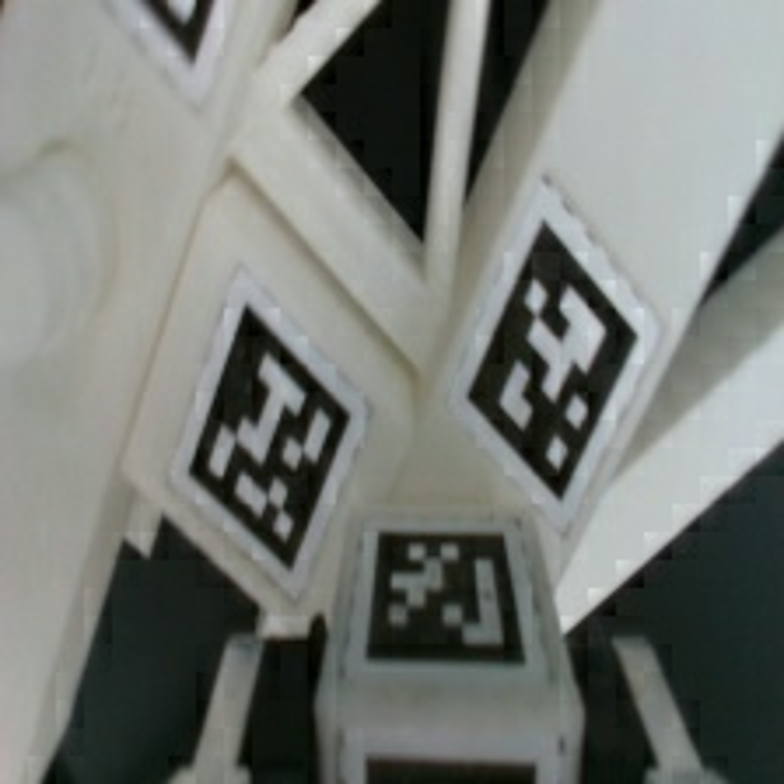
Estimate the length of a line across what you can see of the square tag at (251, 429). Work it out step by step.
Real size ≈ 2.7 cm
Edges: (194, 410), (350, 462)
Size in pixels = √((350 - 194)² + (462 - 410)²) = 164 px
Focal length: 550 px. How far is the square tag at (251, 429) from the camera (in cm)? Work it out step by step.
Depth = focal length × real size / size in pixels = 550 × 2.7 / 164 = 9.1 cm
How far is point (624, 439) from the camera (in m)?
0.092
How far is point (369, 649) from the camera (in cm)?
6.3
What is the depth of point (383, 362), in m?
0.094
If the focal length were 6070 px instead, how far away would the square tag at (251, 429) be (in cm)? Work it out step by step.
Depth = focal length × real size / size in pixels = 6070 × 2.7 / 164 = 99.9 cm
